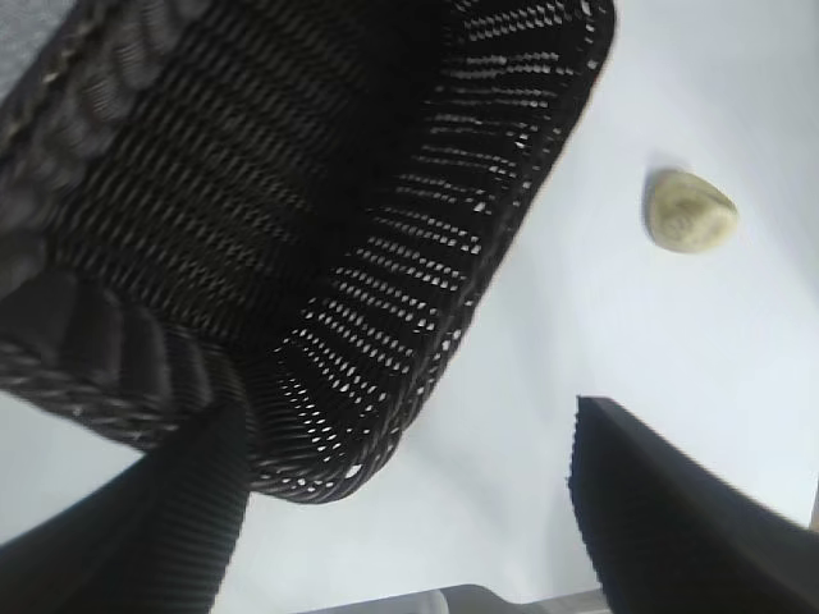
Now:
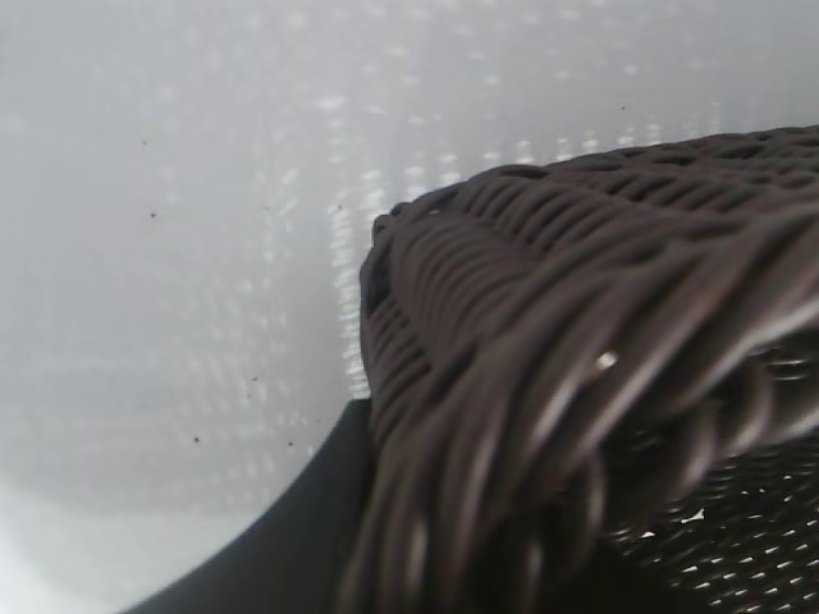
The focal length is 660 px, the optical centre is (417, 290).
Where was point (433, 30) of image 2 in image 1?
out of view
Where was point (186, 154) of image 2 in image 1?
out of view
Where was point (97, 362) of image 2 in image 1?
out of view
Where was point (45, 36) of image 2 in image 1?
out of view
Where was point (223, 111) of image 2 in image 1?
out of view
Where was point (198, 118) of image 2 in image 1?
out of view
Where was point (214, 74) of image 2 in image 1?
out of view
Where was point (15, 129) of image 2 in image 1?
out of view
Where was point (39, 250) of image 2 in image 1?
out of view
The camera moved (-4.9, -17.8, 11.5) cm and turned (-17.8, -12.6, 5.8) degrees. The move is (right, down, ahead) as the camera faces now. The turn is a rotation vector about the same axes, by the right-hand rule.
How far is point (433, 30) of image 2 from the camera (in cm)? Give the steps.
Match in image 1: out of view, so can't triangulate
Depth by eye: about 16.2 cm
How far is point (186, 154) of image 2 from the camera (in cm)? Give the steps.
Match in image 1: out of view, so can't triangulate
Depth by eye: about 15.4 cm
